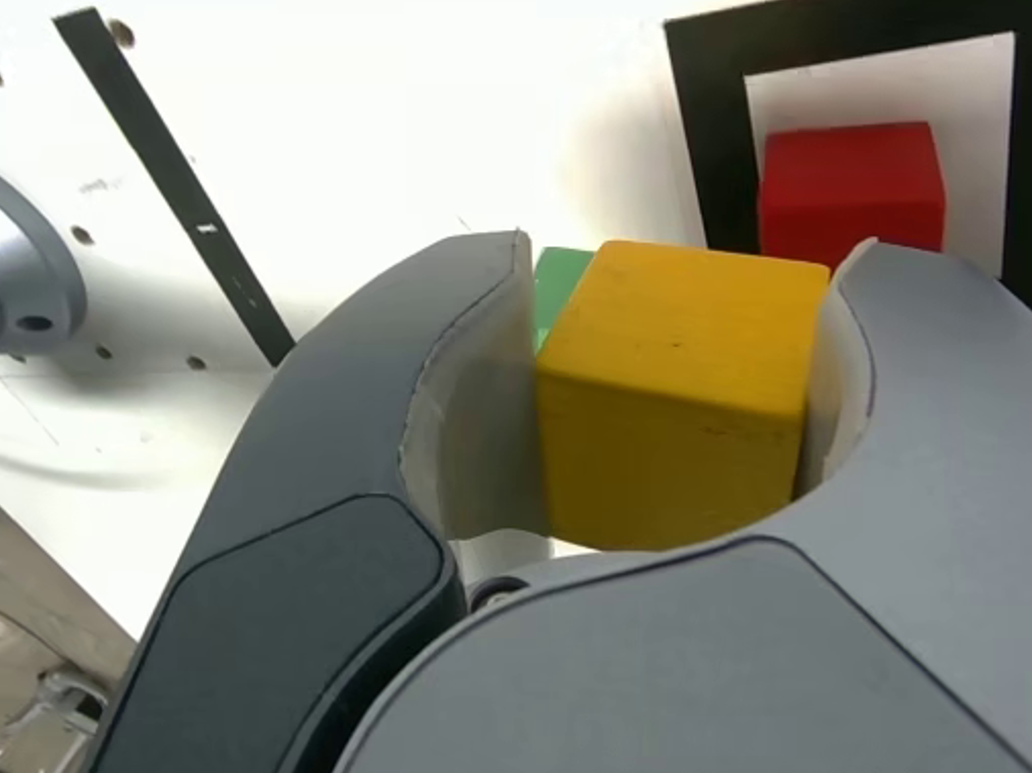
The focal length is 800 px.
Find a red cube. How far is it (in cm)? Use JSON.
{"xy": [843, 188], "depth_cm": 18.1}
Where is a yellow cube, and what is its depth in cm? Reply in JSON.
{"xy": [633, 480], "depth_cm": 11.3}
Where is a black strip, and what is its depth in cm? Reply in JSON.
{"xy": [84, 35], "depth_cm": 25.3}
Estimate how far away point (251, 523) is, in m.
0.075
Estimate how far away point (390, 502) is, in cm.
7.4
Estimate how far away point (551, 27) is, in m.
0.211
